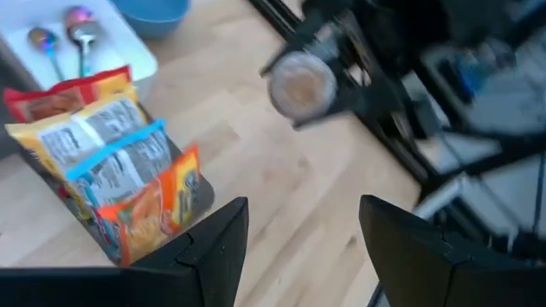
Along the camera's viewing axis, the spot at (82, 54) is 0.435 meters out.
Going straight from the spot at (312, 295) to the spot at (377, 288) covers 0.144 meters.
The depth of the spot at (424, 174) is 0.686 meters.
